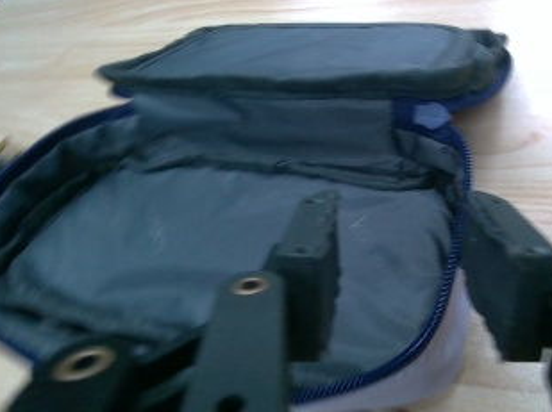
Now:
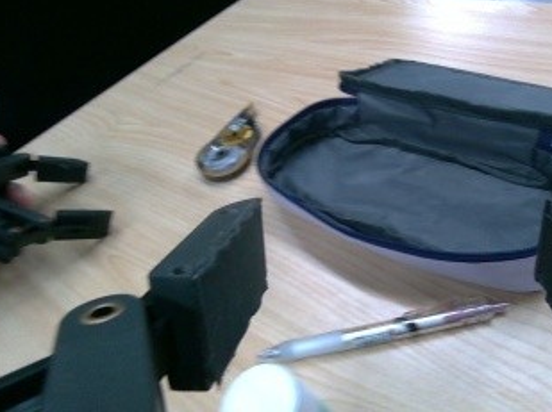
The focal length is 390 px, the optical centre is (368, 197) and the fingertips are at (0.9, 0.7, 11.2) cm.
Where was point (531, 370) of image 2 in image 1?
out of view
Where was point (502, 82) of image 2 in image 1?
[346, 31]
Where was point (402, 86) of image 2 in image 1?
[182, 72]
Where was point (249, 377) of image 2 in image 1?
out of view
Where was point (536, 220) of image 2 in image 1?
[418, 245]
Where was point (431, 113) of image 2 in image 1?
[234, 104]
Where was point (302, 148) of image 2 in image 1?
[70, 201]
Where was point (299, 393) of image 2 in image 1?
out of view
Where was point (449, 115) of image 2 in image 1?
[258, 102]
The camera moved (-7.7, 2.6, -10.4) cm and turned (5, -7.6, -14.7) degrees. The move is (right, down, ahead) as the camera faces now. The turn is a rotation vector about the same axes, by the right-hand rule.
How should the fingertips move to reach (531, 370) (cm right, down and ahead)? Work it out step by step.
In image 1: out of view, so can't triangulate
Estimated depth ≈ 20.2 cm
Right of the camera = (x - centre x) * depth / focal length = (531 - 368) * 20.2 / 390 = 8.4 cm
Down from the camera = (y - centre y) * depth / focal length = (370 - 197) * 20.2 / 390 = 9.0 cm
From the fingertips = (right, down, depth) - fingertips = (8.4, 9.0, 20.2) - (0.9, 0.7, 11.2) = (7.5, 8.3, 9.0) cm
Between the fingers? no
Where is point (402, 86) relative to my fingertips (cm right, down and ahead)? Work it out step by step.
In image 1: (182, 72)
Lens distortion: small
Corrected for the turn = (182, 72) rotated by (-5, 7.6, 14.7) degrees = (276, 80)
Parallax in x = 276 - 402 = -126 px
Pixels from centre = 276 - 368 = -92 px
Depth = (focal length * move right - pixels from centre * move ahead) / parallax = (390 * (-7.7) - (-92) * (-10.4)) / (-126) = (-3003 - 956.8) / (-126) = -3959.8 / (-126) = 31.4 cm
Right of the camera = (x - centre x) * depth / focal length = (402 - 368) * 31.4 / 390 = 2.7 cm
Down from the camera = (y - centre y) * depth / focal length = (86 - 197) * 31.4 / 390 = -8.9 cm
From the fingertips = (right, down, depth) - fingertips = (2.7, -8.9, 31.4) - (0.9, 0.7, 11.2) = (1.8, -9.6, 20.2) cm
Between the fingers? no
